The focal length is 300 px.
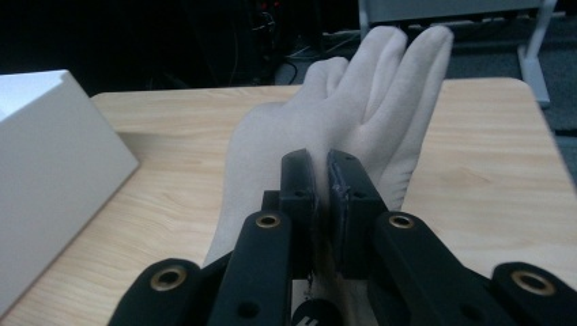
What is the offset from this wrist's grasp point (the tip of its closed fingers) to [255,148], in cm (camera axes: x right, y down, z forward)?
(-2.3, -1.3, 1.6)

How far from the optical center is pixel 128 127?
1.689 ft

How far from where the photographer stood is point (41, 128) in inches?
11.93

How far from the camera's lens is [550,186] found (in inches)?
10.18

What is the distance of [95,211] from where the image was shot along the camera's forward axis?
36.4cm

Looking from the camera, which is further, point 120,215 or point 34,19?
point 34,19

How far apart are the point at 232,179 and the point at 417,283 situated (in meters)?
0.086

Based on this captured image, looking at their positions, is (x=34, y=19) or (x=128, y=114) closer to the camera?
(x=128, y=114)

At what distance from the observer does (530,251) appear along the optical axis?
0.223 meters

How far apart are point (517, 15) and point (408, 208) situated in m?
2.021

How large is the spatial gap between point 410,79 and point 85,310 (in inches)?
13.04

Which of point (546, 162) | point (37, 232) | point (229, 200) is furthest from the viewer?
point (37, 232)

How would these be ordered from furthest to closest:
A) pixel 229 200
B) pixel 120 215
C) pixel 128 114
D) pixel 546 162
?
pixel 128 114 → pixel 120 215 → pixel 546 162 → pixel 229 200

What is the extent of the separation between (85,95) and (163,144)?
12.7 centimetres

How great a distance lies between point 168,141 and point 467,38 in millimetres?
1869

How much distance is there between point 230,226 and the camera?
0.358 ft

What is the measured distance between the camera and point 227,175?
0.125 m

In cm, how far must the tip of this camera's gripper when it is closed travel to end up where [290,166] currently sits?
2.1

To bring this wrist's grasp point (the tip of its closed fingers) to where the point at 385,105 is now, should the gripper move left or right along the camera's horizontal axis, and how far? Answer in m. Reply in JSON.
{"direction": "right", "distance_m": 0.034}

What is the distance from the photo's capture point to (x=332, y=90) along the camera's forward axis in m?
0.144

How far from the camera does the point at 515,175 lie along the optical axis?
0.900 ft

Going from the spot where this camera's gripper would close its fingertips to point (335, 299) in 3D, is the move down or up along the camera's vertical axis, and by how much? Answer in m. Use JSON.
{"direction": "down", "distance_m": 0.033}

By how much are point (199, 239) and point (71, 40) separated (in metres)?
1.304

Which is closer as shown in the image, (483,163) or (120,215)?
(483,163)

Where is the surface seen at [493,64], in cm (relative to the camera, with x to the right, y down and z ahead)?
(102.1, -48.9, 145.9)

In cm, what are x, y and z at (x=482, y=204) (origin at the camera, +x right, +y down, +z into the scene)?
(17.3, 3.7, 26.1)

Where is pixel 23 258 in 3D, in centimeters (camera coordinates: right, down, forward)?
(-26.8, 9.8, 29.8)
